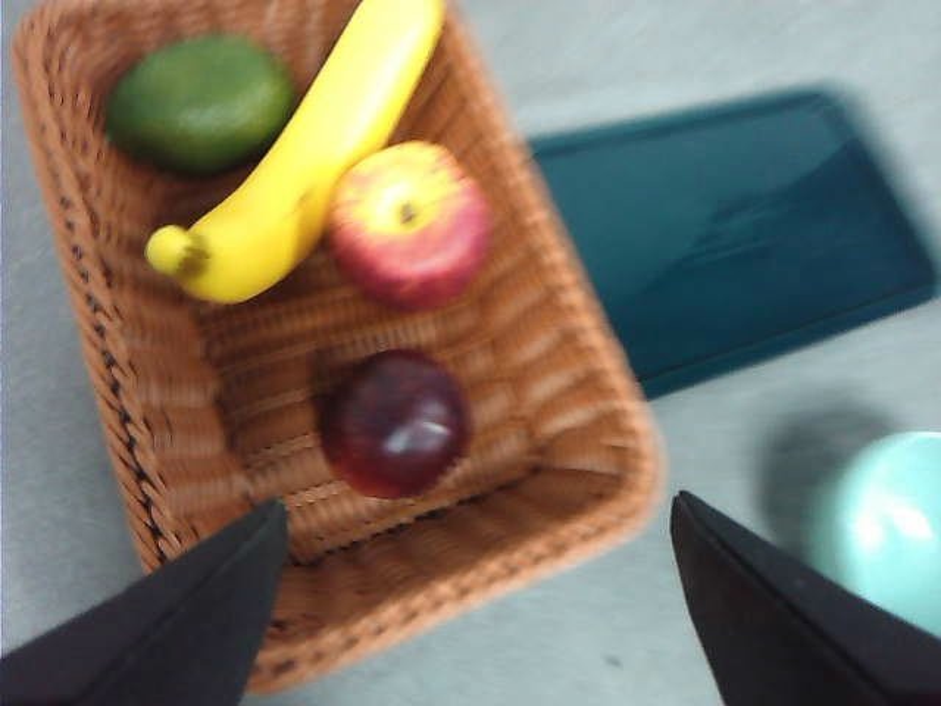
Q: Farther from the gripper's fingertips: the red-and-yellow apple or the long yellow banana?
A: the long yellow banana
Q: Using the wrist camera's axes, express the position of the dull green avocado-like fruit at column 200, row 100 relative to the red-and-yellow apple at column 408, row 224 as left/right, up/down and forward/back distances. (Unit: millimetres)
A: left: 90 mm / up: 55 mm / forward: 13 mm
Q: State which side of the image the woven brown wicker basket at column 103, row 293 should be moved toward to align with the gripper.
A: right
